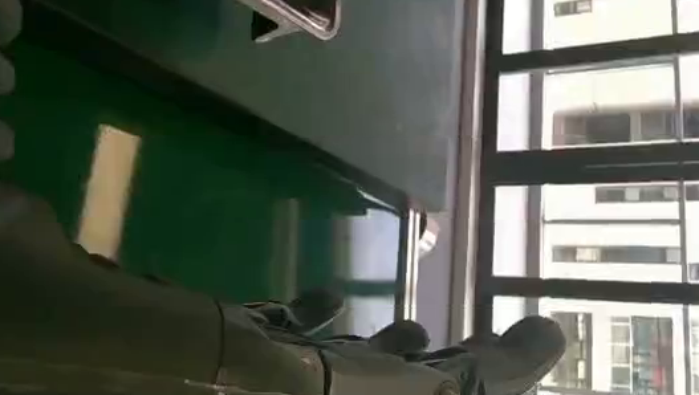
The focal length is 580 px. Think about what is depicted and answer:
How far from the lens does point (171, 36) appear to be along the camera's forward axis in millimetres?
340

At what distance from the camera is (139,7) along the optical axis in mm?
321

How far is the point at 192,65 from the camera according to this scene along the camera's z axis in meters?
0.356

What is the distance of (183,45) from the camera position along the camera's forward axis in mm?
348

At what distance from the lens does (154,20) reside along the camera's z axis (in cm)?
32.9

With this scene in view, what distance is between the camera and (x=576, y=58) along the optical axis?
253.4 centimetres

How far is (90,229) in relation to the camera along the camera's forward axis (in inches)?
13.72
